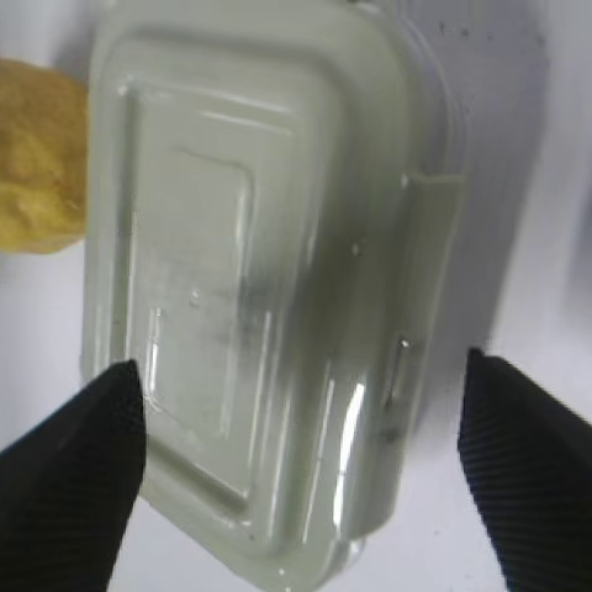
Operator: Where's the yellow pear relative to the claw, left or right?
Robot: I'd say left.
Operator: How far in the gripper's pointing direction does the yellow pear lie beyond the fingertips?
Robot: Around 113 mm to go.
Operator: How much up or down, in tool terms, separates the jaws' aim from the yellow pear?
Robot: Target offset 34 mm up.
